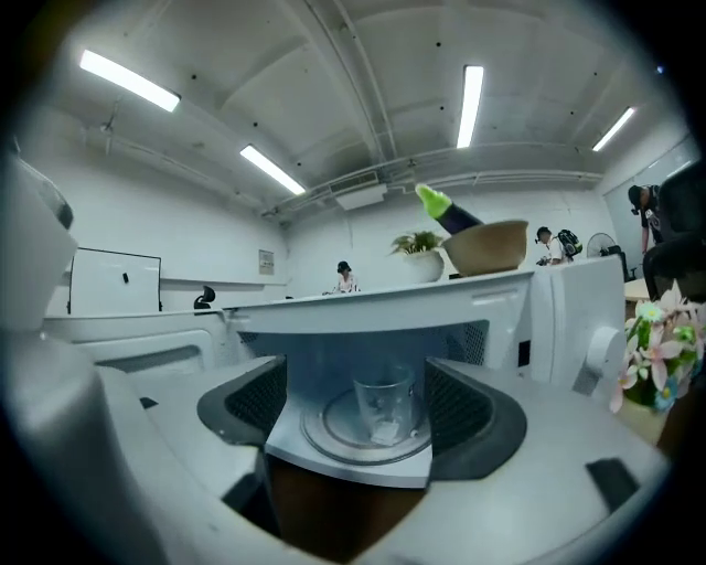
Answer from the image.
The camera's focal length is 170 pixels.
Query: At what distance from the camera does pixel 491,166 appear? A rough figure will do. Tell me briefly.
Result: Somewhere near 2.5 m.
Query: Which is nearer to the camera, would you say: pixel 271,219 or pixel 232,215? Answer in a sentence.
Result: The closer one is pixel 232,215.
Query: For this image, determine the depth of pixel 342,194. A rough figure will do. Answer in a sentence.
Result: That's 3.0 m.
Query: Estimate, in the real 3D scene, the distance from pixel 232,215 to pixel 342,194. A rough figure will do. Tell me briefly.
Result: Just about 2.3 m.
